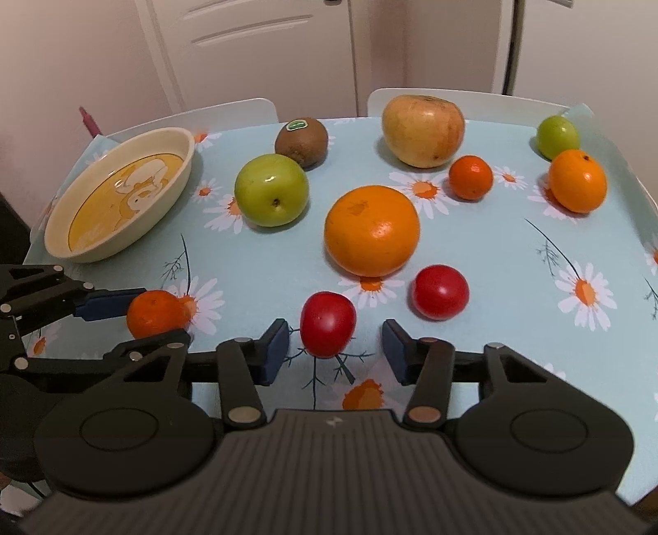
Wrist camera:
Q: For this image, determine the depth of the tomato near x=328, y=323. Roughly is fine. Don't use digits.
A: six inches
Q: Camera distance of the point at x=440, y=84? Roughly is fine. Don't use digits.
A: twenty-four inches
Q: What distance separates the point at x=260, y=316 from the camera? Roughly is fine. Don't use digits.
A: seven inches
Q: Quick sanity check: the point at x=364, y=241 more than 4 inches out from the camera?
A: yes
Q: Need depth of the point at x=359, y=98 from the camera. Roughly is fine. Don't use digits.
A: forty-five inches
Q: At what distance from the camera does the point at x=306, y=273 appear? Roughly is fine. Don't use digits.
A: eight inches
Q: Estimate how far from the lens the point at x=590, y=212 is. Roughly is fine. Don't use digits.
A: nine inches
